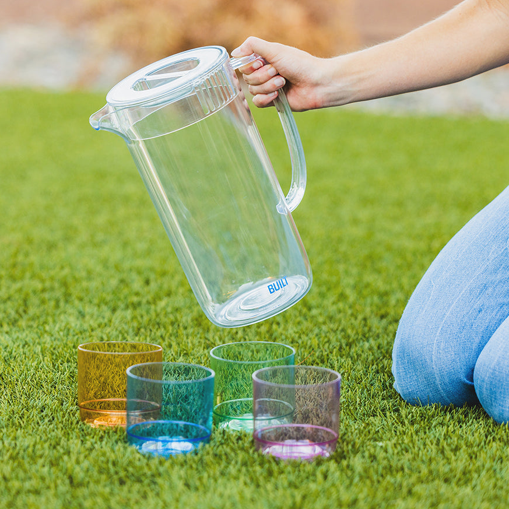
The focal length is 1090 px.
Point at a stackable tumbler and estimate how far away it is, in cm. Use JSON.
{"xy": [304, 407], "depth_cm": 100.9}
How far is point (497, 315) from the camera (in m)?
1.13
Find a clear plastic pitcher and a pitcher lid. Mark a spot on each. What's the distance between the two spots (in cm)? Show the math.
Clear plastic pitcher: pixel (216, 181), depth: about 105.8 cm
Pitcher lid: pixel (168, 78), depth: about 105.6 cm
Difference across the image: about 11.1 cm
Depth difference = 105.8 - 105.6 = 0.2 cm
Total distance = sqrt(difference across the image^2 + depth difference^2) = sqrt(11.1^2 + 0.2^2) = 11.1 cm
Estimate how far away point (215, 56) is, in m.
1.03
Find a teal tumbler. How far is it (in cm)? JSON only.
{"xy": [171, 407], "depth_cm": 102.2}
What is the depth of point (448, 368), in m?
1.12
